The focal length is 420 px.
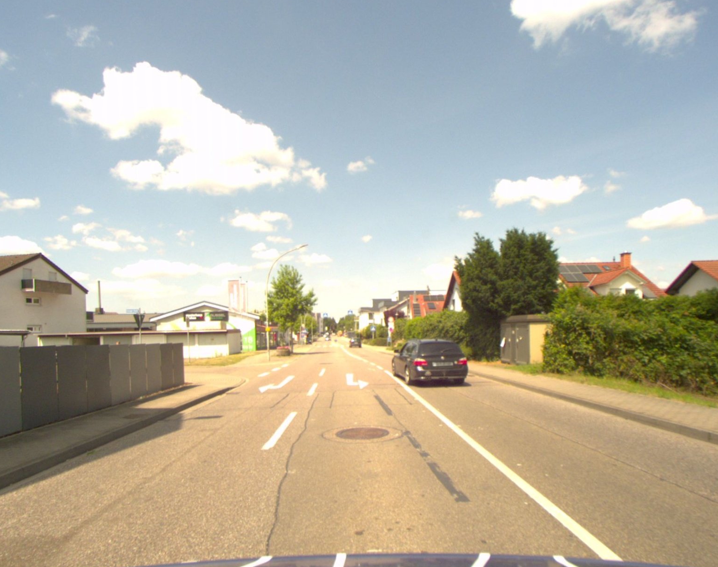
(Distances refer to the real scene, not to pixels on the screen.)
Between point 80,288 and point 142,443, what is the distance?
47.6 meters

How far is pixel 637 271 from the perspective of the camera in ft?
136

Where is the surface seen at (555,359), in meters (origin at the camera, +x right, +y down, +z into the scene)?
(6.50, 2.57, 14.16)

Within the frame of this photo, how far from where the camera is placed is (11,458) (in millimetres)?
5571

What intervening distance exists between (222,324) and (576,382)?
37.1m

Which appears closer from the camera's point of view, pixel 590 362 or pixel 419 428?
pixel 419 428

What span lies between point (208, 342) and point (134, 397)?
91.4ft

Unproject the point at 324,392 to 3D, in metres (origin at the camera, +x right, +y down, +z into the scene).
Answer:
(-1.10, 3.40, 12.79)

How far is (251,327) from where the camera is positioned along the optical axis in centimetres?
5152

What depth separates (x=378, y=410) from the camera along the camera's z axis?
9.36m

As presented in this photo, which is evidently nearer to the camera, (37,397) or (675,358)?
(37,397)

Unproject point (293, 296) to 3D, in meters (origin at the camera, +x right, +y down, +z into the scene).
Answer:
(-6.20, 1.29, 39.39)

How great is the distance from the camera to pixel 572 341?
14065 mm

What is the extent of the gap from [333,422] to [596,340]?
10.1m

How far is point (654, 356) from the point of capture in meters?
13.8

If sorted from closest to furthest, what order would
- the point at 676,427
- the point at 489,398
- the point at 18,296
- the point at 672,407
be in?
the point at 676,427 < the point at 672,407 < the point at 489,398 < the point at 18,296

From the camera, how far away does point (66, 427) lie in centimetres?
762

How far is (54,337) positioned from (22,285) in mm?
7703

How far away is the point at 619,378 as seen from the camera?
13840 mm

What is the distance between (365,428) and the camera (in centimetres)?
754

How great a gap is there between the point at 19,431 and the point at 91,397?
2.03 m

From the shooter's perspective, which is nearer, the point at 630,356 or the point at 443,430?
the point at 443,430

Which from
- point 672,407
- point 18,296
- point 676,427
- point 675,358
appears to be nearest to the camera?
point 676,427
